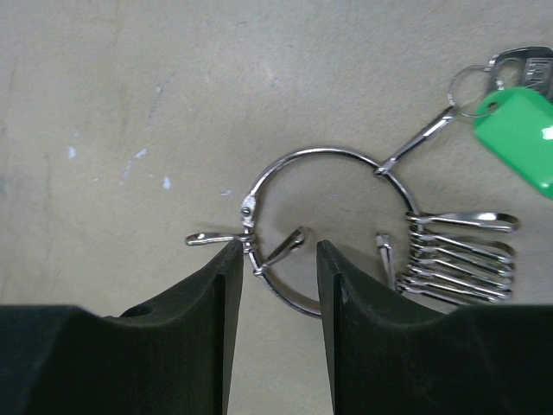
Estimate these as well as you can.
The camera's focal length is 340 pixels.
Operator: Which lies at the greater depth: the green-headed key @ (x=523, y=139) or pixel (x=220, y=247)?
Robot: Pixel (x=220, y=247) is farther.
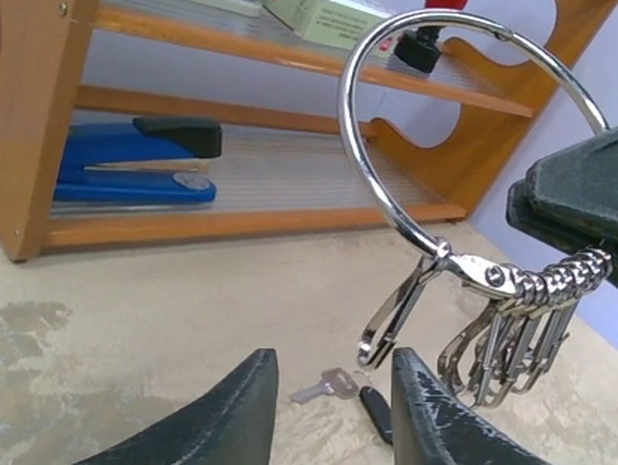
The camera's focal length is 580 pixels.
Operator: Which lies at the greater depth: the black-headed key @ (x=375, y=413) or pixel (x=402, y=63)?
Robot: Pixel (x=402, y=63) is farther.
